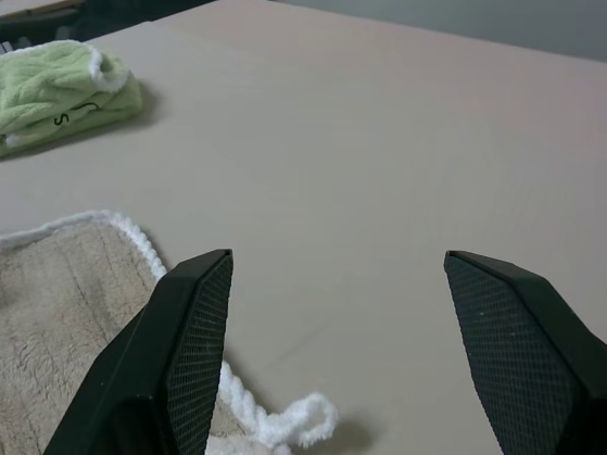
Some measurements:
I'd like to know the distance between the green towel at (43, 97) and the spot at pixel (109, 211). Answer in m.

0.184m

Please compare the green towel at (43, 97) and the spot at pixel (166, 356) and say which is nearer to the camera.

The spot at pixel (166, 356)

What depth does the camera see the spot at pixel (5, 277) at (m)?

0.252m

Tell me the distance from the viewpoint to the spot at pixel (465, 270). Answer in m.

0.094m

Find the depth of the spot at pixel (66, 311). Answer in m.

0.226m

